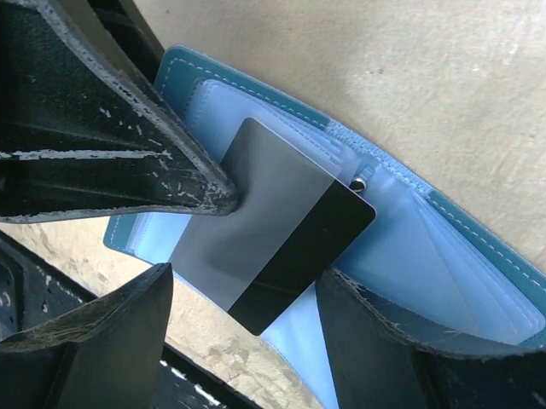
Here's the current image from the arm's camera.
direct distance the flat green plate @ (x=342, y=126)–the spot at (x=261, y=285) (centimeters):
not in view
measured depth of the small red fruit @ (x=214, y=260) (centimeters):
small red fruit not visible
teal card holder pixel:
(x=468, y=256)
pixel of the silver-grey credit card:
(x=263, y=231)
